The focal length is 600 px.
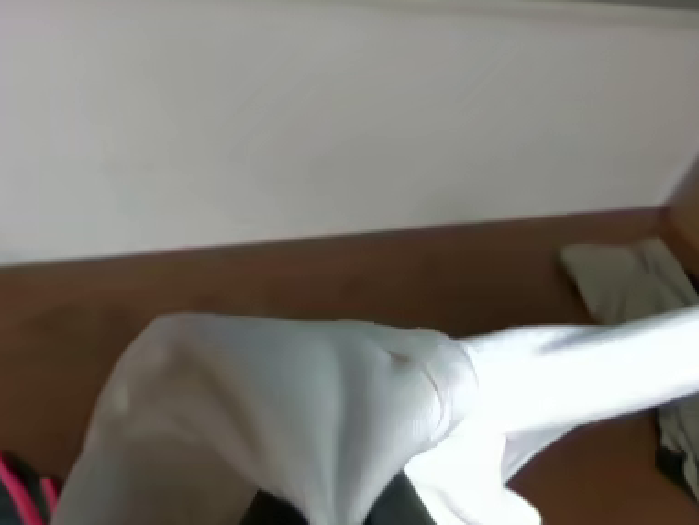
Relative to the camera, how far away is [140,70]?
61.8cm

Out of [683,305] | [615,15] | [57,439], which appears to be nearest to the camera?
[57,439]

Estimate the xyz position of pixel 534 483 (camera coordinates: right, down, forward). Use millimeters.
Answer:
(210, 251, 685)

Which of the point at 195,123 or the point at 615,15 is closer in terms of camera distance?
the point at 195,123

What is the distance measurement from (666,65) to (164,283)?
31.07 inches

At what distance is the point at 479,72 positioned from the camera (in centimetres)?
77.2

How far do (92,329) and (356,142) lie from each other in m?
0.405

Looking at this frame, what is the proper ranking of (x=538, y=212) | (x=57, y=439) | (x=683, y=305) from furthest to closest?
1. (x=538, y=212)
2. (x=683, y=305)
3. (x=57, y=439)

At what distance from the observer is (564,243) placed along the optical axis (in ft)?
3.334

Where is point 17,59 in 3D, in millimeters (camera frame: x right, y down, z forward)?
(-326, -199, 569)

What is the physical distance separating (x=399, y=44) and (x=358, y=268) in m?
0.318

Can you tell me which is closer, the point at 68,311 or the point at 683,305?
the point at 68,311

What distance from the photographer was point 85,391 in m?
0.643

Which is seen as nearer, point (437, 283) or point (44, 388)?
point (44, 388)

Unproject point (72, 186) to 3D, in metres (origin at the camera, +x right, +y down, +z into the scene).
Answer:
(-0.327, -0.090, 0.691)

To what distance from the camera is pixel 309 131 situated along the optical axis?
29.51 inches

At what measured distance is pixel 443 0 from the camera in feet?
2.227

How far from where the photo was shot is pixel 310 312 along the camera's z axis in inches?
31.18

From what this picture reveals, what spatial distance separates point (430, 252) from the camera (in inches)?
36.55

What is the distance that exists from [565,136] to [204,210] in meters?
0.558

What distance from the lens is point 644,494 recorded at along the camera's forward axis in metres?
0.705

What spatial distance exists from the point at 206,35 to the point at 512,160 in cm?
51.3

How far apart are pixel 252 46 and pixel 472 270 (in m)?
0.475
